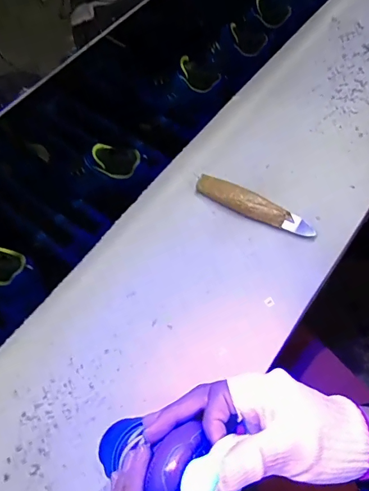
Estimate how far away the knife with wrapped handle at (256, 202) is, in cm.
52.4
